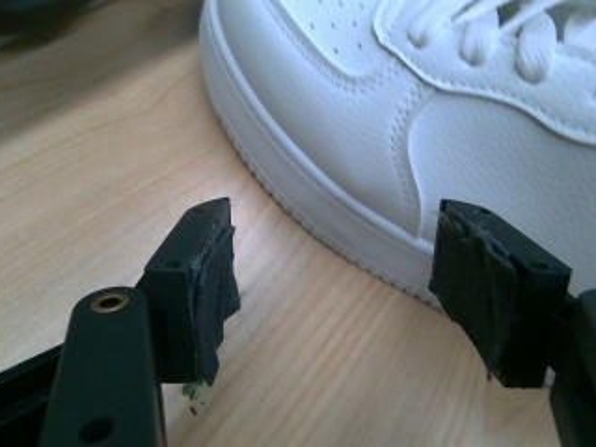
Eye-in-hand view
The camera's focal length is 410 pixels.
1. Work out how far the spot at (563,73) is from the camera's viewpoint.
About 10.4 cm
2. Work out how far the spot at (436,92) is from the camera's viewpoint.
About 11.8 cm
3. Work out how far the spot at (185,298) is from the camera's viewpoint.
About 7.1 cm
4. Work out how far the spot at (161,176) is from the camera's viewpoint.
About 15.5 cm
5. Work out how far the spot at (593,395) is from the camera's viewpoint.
About 6.3 cm
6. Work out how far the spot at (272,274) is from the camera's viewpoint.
About 14.8 cm
